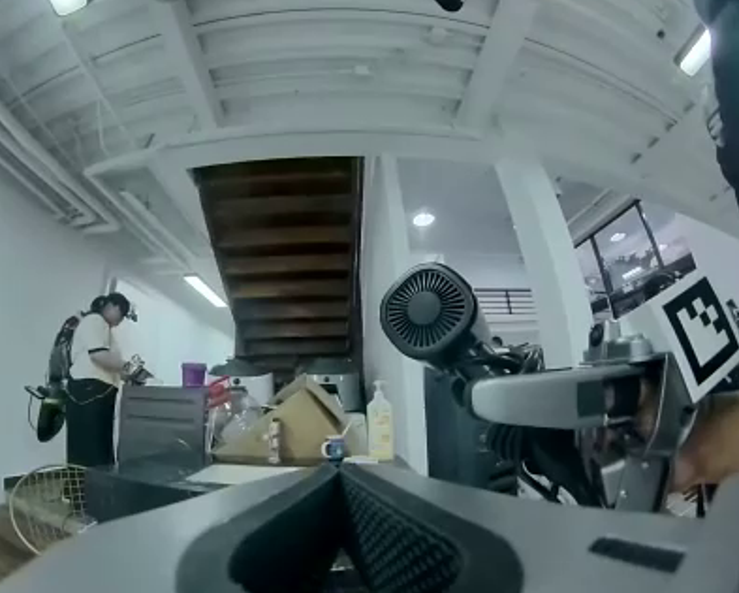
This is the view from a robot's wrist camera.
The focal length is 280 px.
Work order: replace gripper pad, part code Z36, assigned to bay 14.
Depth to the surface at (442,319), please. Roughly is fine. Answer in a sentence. The surface at (442,319) sits 0.2 m from the camera.
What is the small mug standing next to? The small mug is next to the pump bottle, in front of the cardboard.
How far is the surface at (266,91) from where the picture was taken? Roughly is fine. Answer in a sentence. Along the camera's viewing axis, the surface at (266,91) is 1.5 m out.
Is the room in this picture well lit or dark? Fairly well lit
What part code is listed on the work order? Z36
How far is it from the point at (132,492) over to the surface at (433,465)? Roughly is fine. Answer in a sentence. The straight-line distance between the point at (132,492) and the surface at (433,465) is 1.3 m.
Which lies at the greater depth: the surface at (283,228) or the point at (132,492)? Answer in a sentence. In terms of distance to the camera, between the surface at (283,228) and the point at (132,492) the larger belongs to the surface at (283,228).
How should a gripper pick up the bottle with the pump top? Grasp it gently around the body and keep it upright, without pressing the pump.
